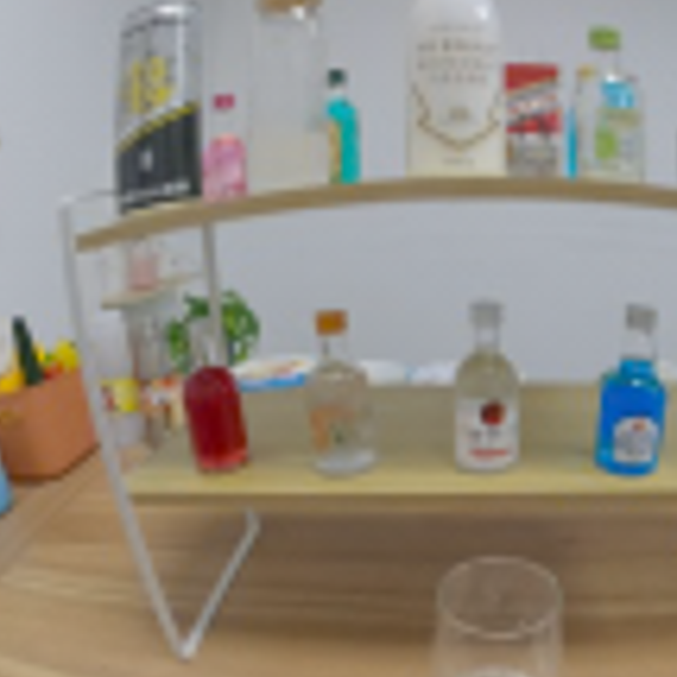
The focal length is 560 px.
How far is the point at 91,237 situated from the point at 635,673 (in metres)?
0.467

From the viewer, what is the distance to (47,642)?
0.409 meters

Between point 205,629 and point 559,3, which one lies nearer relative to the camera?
point 205,629

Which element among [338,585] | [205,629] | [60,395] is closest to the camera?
[205,629]

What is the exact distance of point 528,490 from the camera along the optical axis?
28.6 cm

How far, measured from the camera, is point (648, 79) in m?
1.725

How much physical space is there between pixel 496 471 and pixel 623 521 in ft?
0.947

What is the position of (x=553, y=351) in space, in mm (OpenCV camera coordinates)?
(826, 30, 2042)

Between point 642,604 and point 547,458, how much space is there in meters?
0.190

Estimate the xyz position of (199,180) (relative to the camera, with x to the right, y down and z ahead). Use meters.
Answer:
(-0.088, -0.099, 0.323)

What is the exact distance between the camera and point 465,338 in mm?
2110

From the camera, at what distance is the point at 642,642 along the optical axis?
1.074ft

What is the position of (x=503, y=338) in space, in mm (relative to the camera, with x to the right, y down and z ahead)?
(627, -11, 2076)

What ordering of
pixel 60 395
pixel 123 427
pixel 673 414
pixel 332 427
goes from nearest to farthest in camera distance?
1. pixel 332 427
2. pixel 673 414
3. pixel 60 395
4. pixel 123 427

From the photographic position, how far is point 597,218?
6.210 ft

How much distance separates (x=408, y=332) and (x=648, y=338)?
6.176 feet

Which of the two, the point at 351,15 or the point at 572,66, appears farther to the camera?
the point at 351,15

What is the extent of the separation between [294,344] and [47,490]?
1.583 meters

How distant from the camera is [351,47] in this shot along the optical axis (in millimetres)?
1963

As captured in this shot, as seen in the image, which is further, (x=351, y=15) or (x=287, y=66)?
(x=351, y=15)

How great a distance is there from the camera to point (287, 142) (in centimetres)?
28.7

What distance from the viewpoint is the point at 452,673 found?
22.6 cm
